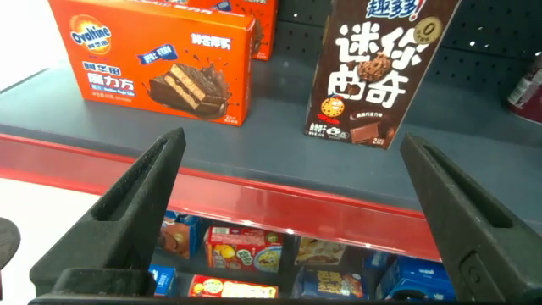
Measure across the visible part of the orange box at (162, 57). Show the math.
Physical size ≈ 17.7 cm
Endpoints: (63, 42), (249, 71)
Apparent size = √((249 - 63)² + (71 - 42)²) = 188 px
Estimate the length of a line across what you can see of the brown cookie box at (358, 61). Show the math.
Physical size ≈ 8.9 cm
Endpoints: (321, 52), (422, 77)
Apparent size = √((422 - 321)² + (77 - 52)²) = 104 px
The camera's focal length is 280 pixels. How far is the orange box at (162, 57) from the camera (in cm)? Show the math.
Distance = focal length × physical size / apparent size = 280 × 17.7 / 188 = 26.4 cm
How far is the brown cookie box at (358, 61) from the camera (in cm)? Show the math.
Distance = focal length × physical size / apparent size = 280 × 8.9 / 104 = 24.0 cm
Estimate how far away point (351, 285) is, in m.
0.440
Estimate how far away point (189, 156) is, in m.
0.243
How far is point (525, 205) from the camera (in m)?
0.255
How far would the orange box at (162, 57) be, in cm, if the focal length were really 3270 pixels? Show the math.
Distance = focal length × physical size / apparent size = 3270 × 17.7 / 188 = 307.9 cm
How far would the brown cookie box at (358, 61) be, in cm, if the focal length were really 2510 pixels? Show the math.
Distance = focal length × physical size / apparent size = 2510 × 8.9 / 104 = 214.8 cm
